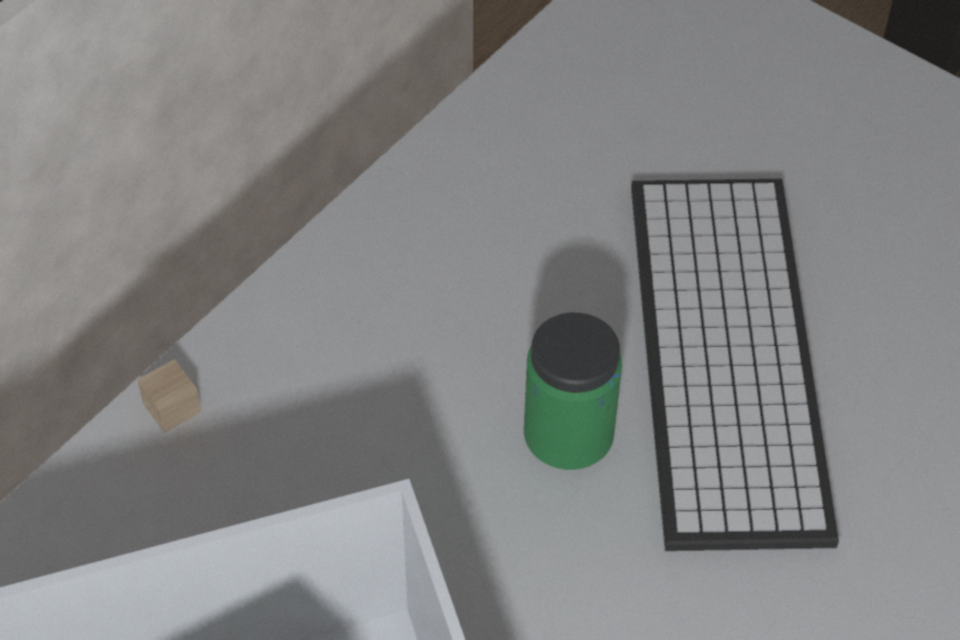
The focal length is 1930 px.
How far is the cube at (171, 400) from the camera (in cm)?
149.7
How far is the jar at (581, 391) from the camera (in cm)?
143.2
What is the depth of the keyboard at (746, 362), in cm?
154.9
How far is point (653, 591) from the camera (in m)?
1.433
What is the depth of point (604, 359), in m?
1.411
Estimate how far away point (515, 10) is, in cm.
291.4
